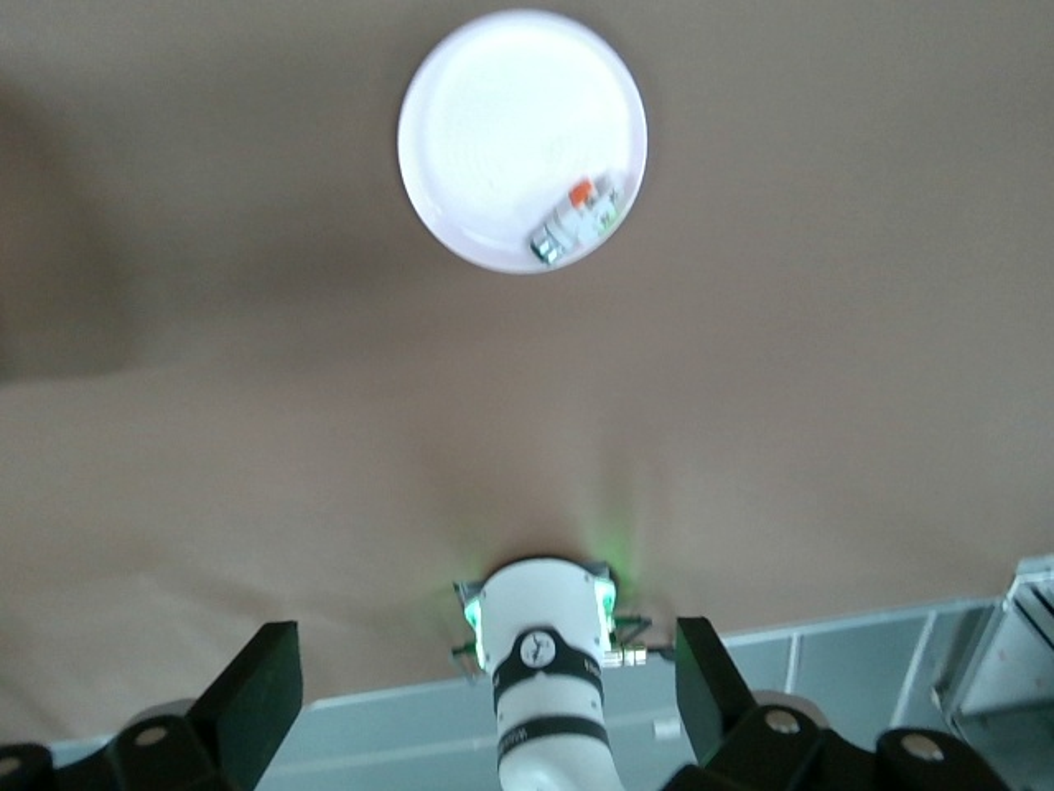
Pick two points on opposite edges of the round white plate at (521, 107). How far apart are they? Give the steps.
True size: about 18.6 cm
Edges: (399, 141), (646, 141)
Apparent size = 646 - 399 = 247 px
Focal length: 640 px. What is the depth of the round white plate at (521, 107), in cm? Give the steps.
Depth = focal length * true size / apparent size = 640 * 18.6 / 247 = 48.2 cm
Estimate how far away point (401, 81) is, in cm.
45.6
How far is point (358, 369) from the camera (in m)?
0.59
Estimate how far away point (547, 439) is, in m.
0.66
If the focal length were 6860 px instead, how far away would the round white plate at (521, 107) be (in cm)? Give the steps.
Depth = focal length * true size / apparent size = 6860 * 18.6 / 247 = 516.6 cm
